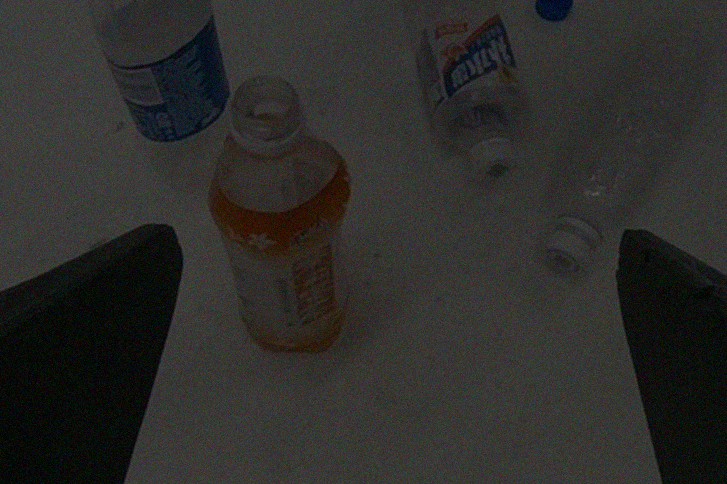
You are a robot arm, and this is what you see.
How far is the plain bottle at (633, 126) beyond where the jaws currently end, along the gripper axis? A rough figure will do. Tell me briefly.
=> 29 cm from the fingertips.
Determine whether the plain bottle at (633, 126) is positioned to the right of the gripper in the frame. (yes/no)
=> yes
